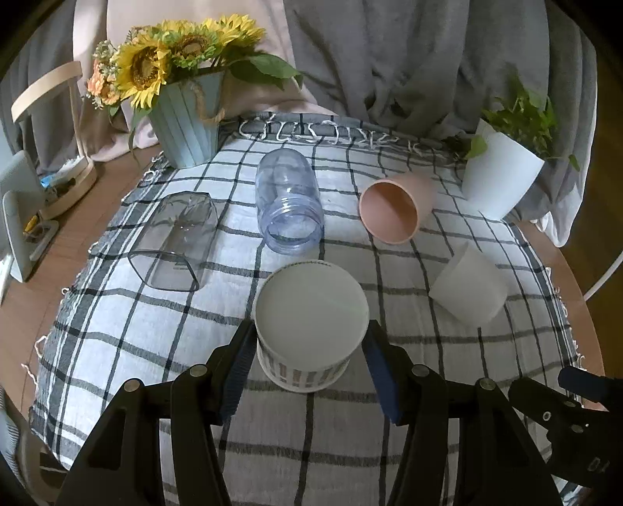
Relative to the camera, is the checked cloth at pixel (155, 331) nearer than pixel (412, 208)?
Answer: yes
What's farther from the viewpoint: pixel (282, 305) or pixel (479, 291)?
Answer: pixel (479, 291)
Find the depth of pixel (315, 350). Use millimetres.
Answer: 90
What's the depth of pixel (439, 224) in this frame (millimetres)?
Answer: 297
What's the range from the camera to pixel (375, 202) (millimetres)?
Answer: 260
Distance between the checked cloth at pixel (155, 331) and pixel (315, 350) please
Use millimetres.
Answer: 166
Measure pixel (120, 142) to pixel (479, 291), straight line. Use millimetres.
Answer: 751
Report the depth value at pixel (120, 142). Use millimetres.
Answer: 408
